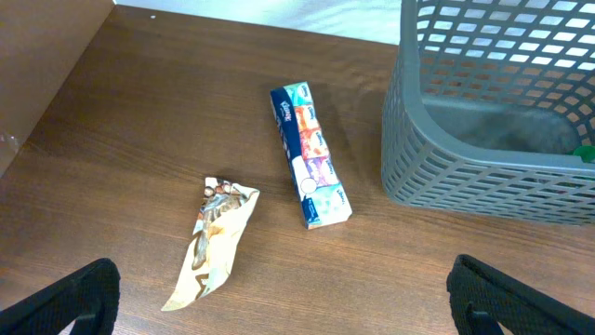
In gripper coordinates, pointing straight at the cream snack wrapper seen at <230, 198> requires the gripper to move down.
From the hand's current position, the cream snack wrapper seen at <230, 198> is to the left.
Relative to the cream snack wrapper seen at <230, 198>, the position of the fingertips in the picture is lower.
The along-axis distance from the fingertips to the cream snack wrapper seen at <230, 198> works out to 33.8 cm.
